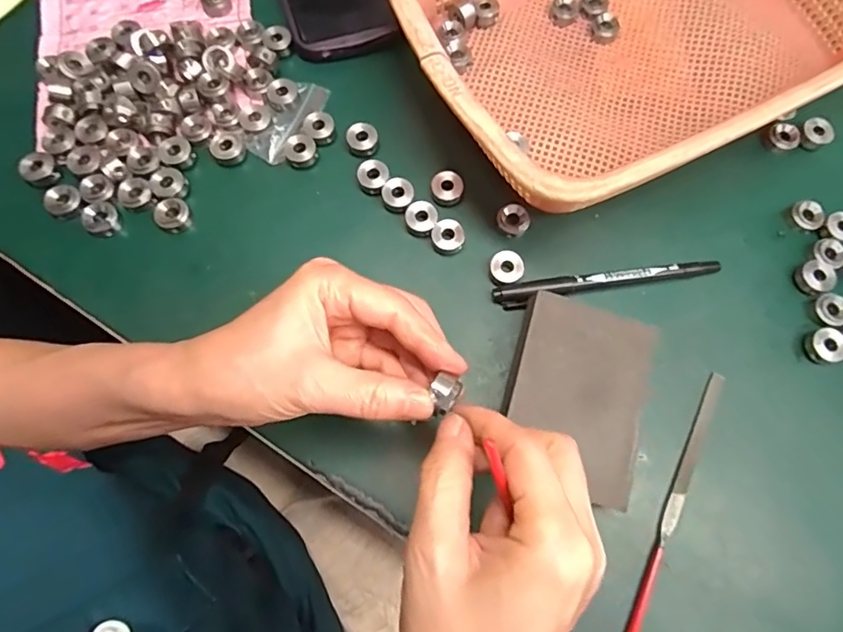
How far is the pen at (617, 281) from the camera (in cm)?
31.7
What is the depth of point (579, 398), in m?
0.265
